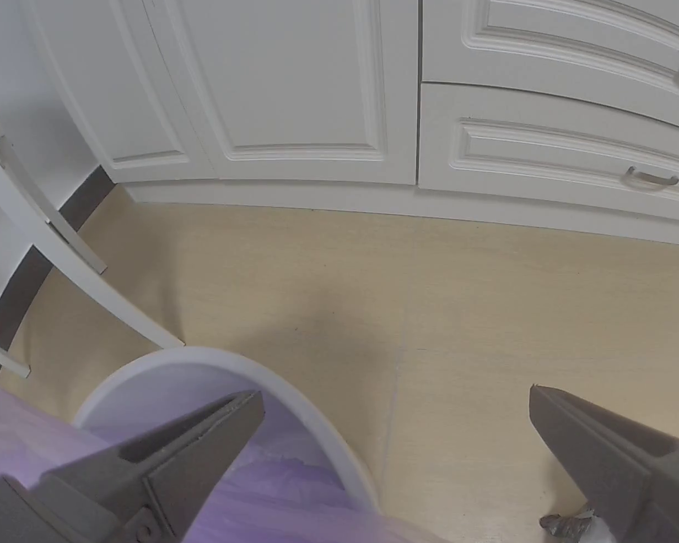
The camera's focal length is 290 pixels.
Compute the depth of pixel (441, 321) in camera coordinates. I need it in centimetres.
around 40.1cm

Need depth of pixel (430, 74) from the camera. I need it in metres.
around 0.296m

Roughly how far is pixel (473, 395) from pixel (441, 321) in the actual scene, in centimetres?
around 11.5cm

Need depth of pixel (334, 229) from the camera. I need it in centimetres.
around 54.9cm

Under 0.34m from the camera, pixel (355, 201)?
no

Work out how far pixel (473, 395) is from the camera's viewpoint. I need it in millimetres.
around 331mm

